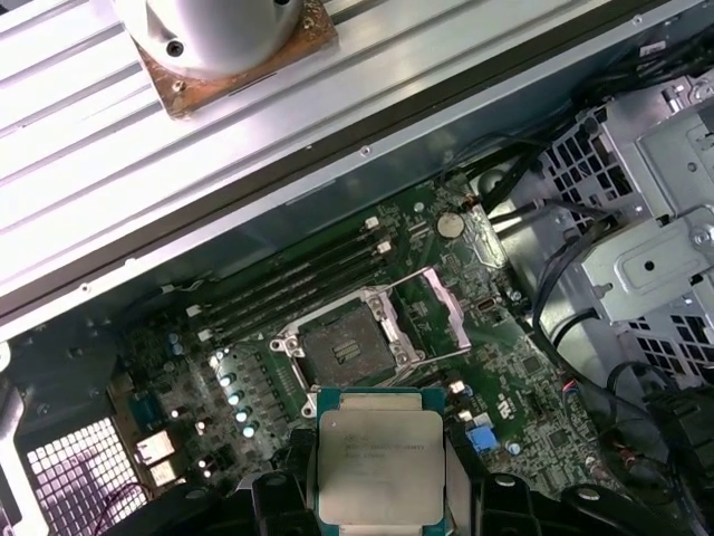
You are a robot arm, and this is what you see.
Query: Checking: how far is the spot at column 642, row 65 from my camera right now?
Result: Looks like 249 millimeters.
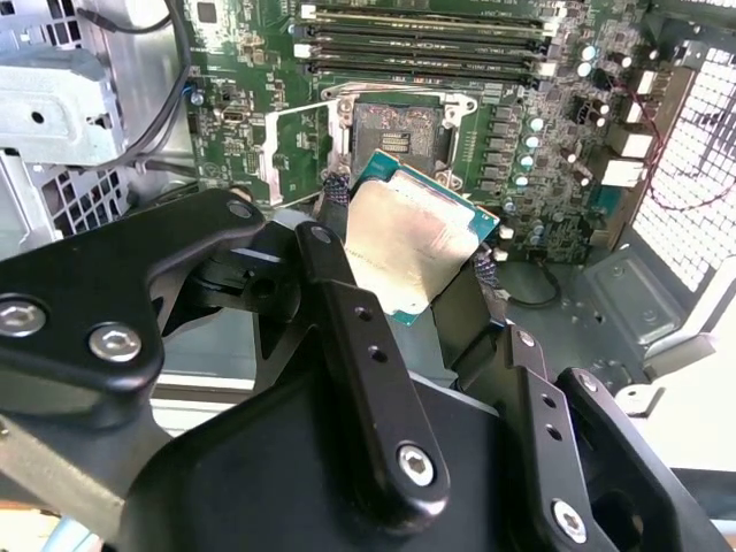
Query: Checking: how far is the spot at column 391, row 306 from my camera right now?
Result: Looks like 159 millimeters.
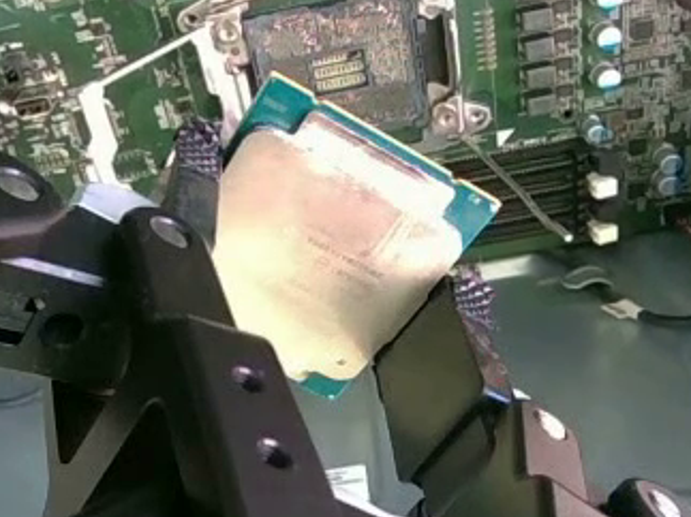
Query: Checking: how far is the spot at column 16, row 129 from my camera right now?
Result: Looks like 310 millimeters.
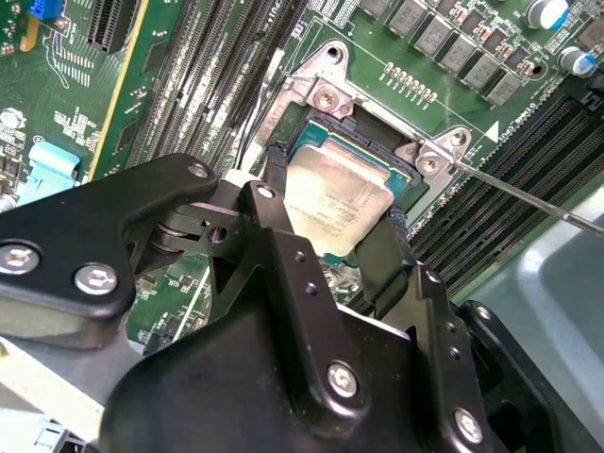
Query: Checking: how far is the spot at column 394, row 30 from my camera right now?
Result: Looks like 119 millimeters.
